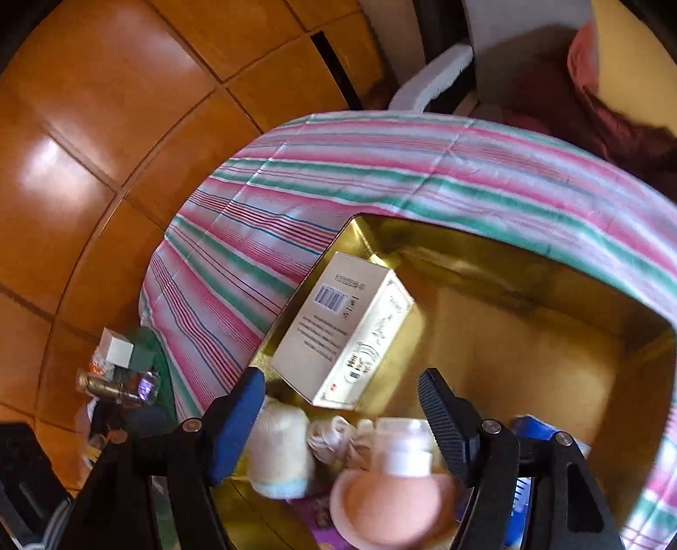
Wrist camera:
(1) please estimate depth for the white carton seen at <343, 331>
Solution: I'd say 0.163 meters.
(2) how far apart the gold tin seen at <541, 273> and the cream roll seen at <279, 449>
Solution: That's roughly 0.212 meters.
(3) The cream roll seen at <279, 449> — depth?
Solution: That's 0.152 meters.
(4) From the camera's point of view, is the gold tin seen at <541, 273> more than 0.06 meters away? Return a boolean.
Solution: true
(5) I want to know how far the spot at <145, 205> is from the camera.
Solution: I'd say 0.543 meters.
